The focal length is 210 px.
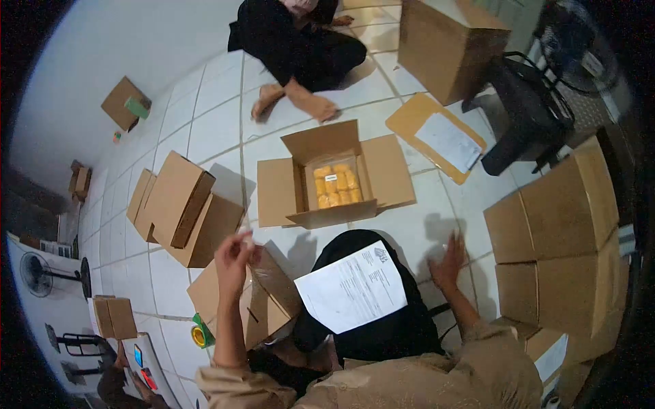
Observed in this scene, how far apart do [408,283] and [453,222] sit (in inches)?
9.33

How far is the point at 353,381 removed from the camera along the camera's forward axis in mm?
229

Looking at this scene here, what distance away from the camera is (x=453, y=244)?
17.78 inches

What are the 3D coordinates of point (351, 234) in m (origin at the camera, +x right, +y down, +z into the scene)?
(0.052, 0.070, 0.470)

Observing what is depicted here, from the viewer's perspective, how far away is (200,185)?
452 mm

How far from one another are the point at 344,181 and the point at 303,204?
0.13m

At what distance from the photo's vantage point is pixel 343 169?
594 millimetres

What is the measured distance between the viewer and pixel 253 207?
650mm

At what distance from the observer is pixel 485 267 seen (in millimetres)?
467

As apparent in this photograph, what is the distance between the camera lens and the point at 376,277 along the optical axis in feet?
1.26

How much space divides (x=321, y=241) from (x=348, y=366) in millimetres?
346

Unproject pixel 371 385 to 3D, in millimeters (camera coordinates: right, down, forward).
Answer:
(58, 249, 201)

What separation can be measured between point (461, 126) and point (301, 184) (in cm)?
59.0

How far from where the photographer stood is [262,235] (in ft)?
2.00

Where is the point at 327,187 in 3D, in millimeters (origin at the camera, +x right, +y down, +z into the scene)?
(-2, -45, 589)

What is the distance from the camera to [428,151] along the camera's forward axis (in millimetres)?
609
